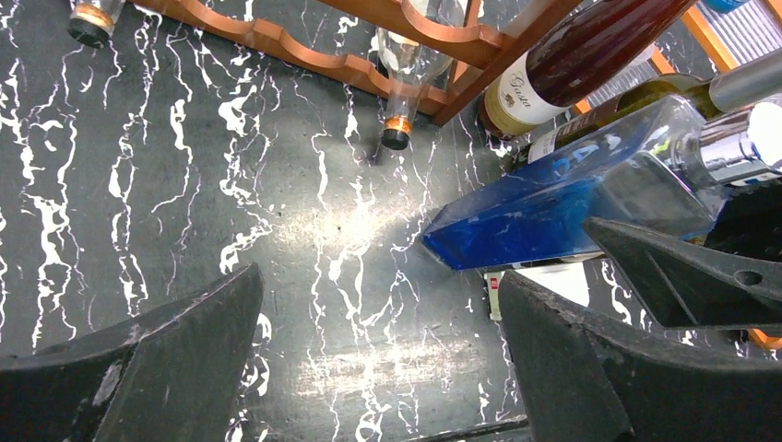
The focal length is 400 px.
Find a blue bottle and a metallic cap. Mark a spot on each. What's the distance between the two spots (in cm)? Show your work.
Blue bottle: at (650, 174), depth ≈ 20.0 cm
Metallic cap: at (742, 135), depth ≈ 17.4 cm
Difference in the image plane ≈ 2.7 cm
Depth difference = 20.0 - 17.4 = 2.6 cm
Total distance = √(difference in the image plane² + depth difference²) = √(2.7² + 2.6²) = 3.7 cm
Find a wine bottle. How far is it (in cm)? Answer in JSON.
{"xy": [601, 37], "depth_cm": 32.7}
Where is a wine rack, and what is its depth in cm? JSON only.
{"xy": [484, 48], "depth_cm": 33.8}
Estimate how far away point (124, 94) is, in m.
0.388
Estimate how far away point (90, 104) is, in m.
0.378
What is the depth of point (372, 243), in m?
0.436
